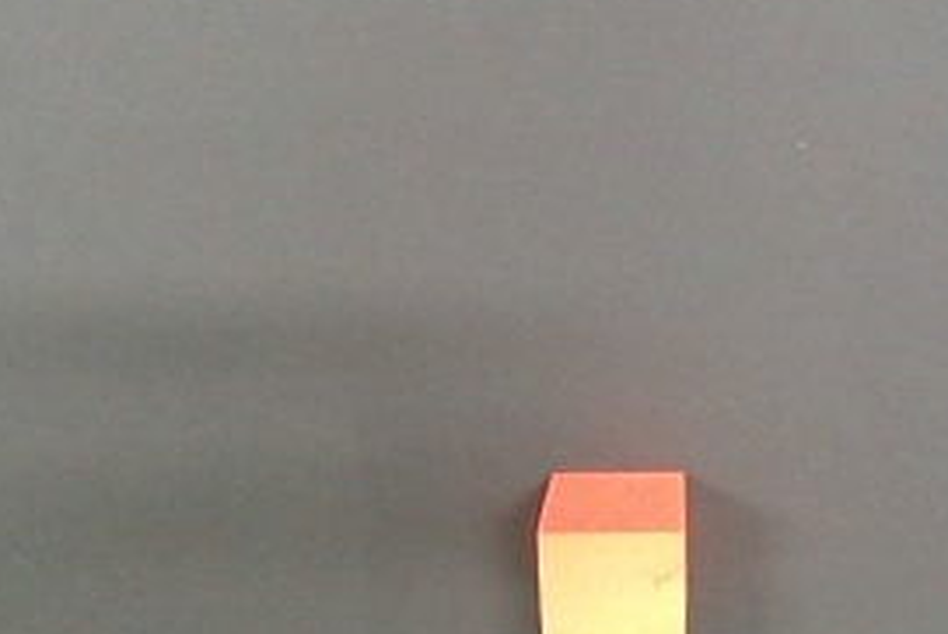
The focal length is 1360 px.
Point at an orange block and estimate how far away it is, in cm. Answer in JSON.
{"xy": [613, 527], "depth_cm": 55.9}
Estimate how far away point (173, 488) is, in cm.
62.6
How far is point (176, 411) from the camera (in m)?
0.615
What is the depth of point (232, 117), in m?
0.576
